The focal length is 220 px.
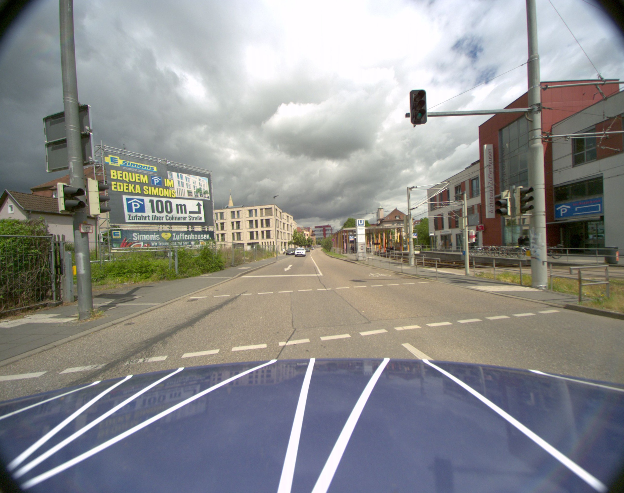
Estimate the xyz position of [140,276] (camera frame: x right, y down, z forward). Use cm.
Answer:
(-872, 138, 1106)

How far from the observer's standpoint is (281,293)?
8041 mm

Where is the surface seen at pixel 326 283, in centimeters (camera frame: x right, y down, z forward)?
(58, 157, 993)

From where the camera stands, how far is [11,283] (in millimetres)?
5405

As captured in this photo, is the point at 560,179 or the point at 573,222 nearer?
the point at 573,222

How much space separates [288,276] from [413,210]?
10.7m

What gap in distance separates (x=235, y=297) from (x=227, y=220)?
65.8m

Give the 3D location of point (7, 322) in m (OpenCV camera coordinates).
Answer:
(-7.36, 1.76, 5.27)

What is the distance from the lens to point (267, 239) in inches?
2574

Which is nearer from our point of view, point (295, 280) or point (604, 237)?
point (295, 280)

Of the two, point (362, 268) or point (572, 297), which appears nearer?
point (572, 297)

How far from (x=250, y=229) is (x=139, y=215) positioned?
177ft

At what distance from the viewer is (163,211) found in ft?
46.4

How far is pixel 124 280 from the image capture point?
35.6 feet

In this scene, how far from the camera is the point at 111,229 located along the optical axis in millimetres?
26732

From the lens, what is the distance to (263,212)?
6550cm

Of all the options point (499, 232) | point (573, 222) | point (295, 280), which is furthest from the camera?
point (499, 232)

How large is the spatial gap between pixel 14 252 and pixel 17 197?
800 inches

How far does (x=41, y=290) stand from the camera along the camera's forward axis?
610cm

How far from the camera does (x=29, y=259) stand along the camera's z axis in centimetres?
567

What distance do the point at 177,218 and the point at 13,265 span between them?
9876mm

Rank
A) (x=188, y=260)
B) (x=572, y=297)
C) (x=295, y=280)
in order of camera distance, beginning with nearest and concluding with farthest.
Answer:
1. (x=572, y=297)
2. (x=295, y=280)
3. (x=188, y=260)

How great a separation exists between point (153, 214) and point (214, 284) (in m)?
7.64
